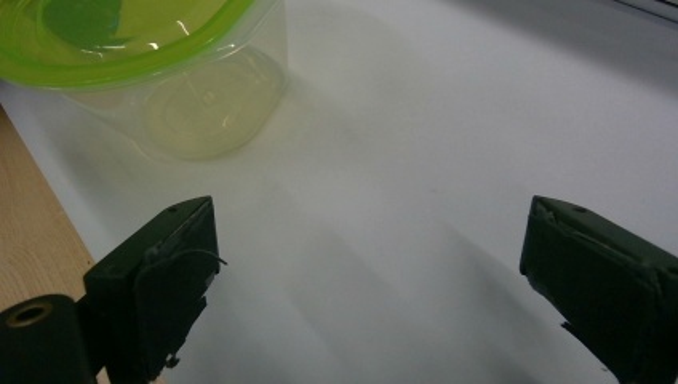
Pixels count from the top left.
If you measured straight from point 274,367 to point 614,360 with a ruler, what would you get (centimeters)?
About 9.2 cm apart.

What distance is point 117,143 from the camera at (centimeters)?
It's roughly 16.6 cm from the lens.

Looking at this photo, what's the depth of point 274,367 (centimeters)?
Somewhere near 11.5 cm.

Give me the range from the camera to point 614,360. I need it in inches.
The camera is 2.6 in from point 614,360.

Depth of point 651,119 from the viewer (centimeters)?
13.8 cm from the camera.

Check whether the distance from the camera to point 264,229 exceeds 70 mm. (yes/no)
yes

